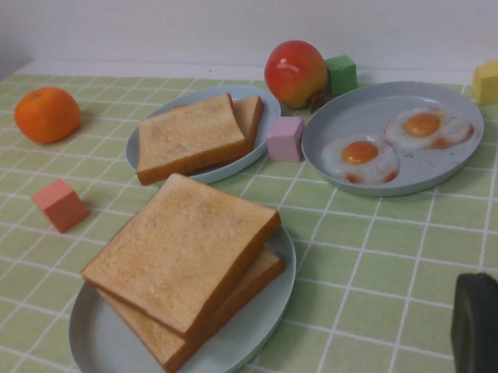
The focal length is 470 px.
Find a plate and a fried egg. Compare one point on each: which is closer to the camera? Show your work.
Plate: pixel (357, 114), depth ~ 55.0 cm
Fried egg: pixel (359, 157), depth ~ 47.9 cm
Depths: 47.9 < 55.0
Answer: fried egg
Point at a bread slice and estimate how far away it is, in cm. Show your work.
Position in the image: (170, 266)
Edge pixels: (135, 308), (223, 192)
Apparent size = sqrt((223 - 135)**2 + (308 - 192)**2) = 146 px
Physical size ~ 11.7 cm
Distance = focal length * physical size / apparent size = 470 * 11.7 / 146 = 37.7 cm
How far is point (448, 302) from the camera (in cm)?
35.1
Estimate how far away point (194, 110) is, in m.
0.561
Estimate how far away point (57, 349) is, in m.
0.388
